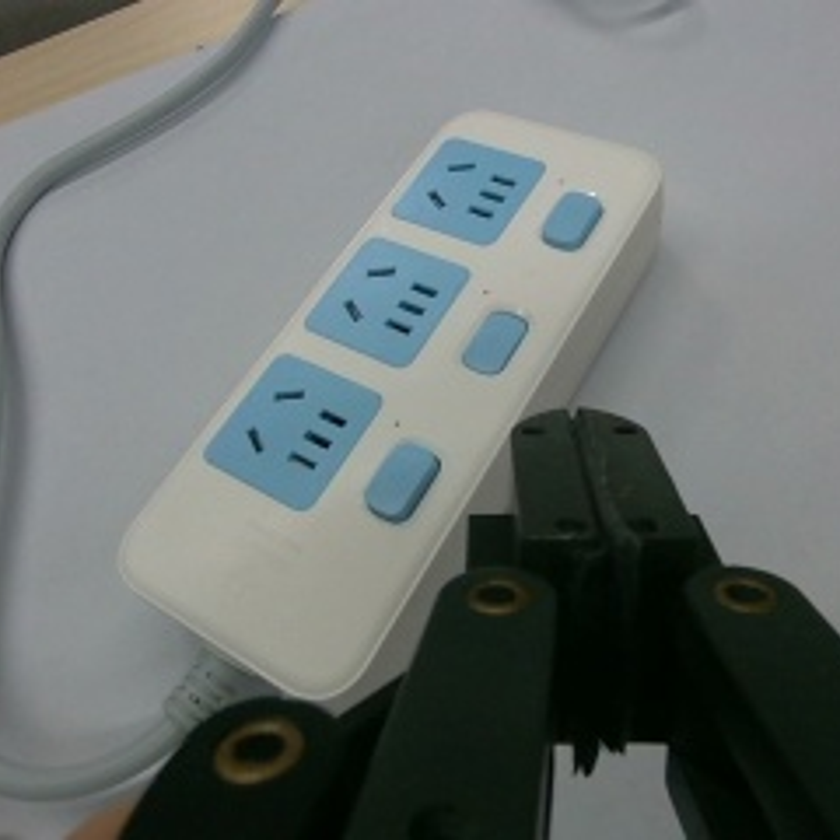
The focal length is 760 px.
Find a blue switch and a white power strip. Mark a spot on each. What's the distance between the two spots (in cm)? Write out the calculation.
Blue switch: at (404, 477), depth ≈ 17.2 cm
White power strip: at (295, 526), depth ≈ 17.2 cm
Difference across the image ≈ 2.7 cm
Depth difference = 17.2 - 17.2 = 0.0 cm
Straight-line distance = sqrt(difference across the image^2 + depth difference^2) = sqrt(2.7^2 + 0.0^2) = 2.7 cm
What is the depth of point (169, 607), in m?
0.168
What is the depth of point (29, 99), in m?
0.368
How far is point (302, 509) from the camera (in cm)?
17.4
